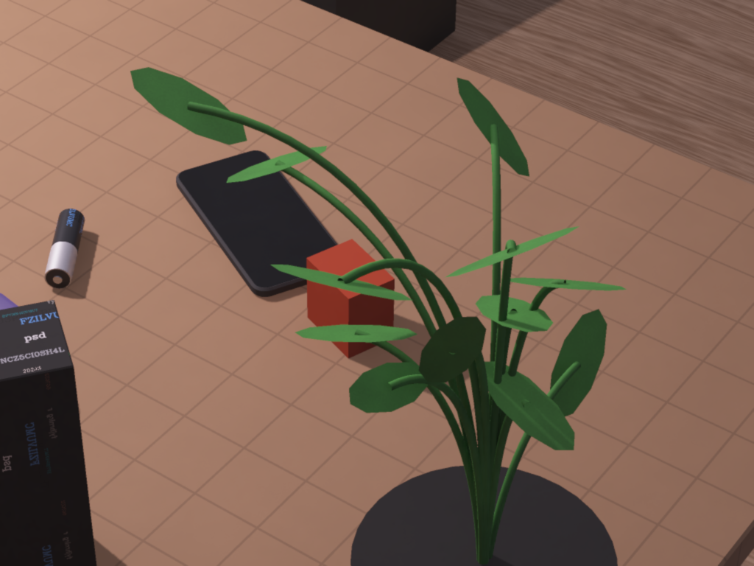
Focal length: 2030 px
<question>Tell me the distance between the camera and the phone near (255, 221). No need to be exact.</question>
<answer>1.4 m</answer>
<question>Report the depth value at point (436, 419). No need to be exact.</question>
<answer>1.3 m</answer>
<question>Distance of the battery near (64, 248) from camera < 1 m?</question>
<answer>No</answer>
